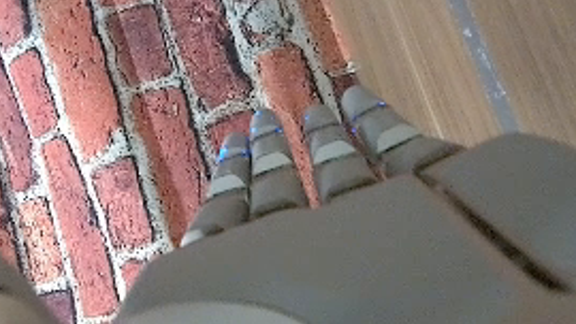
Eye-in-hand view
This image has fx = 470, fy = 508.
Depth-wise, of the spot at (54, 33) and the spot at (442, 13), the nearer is the spot at (442, 13).
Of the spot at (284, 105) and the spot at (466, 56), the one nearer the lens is the spot at (466, 56).
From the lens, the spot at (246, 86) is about fifty centimetres away.
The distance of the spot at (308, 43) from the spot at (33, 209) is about thirty-six centimetres.
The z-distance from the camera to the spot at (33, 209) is fifty-two centimetres.
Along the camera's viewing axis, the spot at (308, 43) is fifty-three centimetres out.
